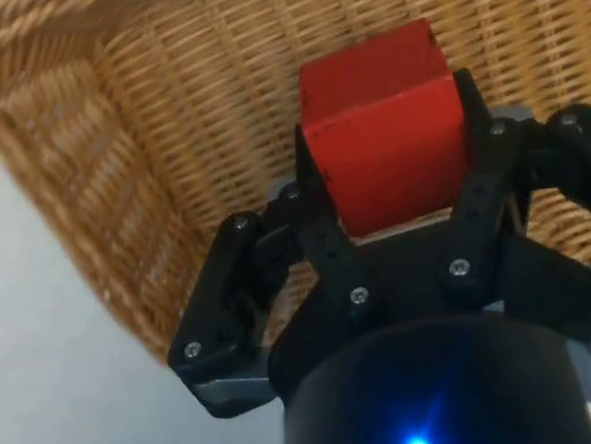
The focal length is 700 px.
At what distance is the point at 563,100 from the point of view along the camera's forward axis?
308 millimetres

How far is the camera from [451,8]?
0.29 m

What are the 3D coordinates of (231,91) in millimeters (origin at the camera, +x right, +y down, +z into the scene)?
(-28, -57, 310)

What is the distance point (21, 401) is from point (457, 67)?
0.32 m

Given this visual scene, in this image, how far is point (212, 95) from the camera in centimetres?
31.1

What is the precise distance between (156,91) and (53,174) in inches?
2.32

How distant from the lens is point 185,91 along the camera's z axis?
1.018ft

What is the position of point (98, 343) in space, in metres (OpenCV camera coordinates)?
(-0.112, 0.069, 0.403)

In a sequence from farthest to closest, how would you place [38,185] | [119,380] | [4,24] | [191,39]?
1. [119,380]
2. [191,39]
3. [38,185]
4. [4,24]

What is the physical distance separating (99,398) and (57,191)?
18.5 centimetres

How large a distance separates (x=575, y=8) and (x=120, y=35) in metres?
0.19

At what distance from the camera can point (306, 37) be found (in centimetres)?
29.8

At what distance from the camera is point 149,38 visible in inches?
11.79

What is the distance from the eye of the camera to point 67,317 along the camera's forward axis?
395 millimetres

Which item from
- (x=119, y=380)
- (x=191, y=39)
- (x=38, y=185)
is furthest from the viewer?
(x=119, y=380)

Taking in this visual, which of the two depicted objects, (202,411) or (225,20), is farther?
(202,411)

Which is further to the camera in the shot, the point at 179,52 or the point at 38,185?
the point at 179,52

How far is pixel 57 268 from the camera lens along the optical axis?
0.38 metres

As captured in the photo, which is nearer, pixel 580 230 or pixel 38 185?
pixel 38 185

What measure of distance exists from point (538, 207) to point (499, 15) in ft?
0.28

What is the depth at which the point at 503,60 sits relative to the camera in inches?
11.85

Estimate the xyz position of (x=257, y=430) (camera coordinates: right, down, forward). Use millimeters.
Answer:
(-23, 129, 436)

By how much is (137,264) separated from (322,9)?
0.452 feet
